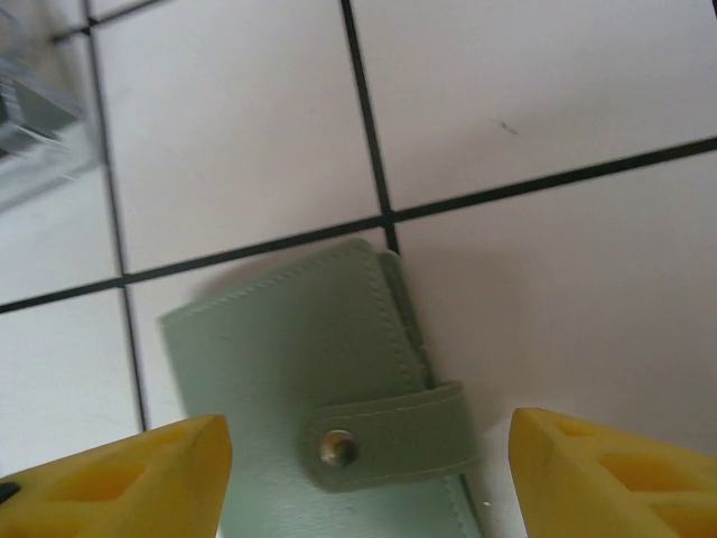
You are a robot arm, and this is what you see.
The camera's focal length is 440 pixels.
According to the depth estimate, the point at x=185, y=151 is 156 mm from the camera.
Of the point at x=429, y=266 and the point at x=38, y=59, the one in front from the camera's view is the point at x=429, y=266.
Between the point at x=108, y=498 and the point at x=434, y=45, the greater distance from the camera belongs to the point at x=434, y=45.
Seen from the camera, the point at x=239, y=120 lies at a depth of 151 mm.
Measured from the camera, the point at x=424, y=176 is 135 mm away.
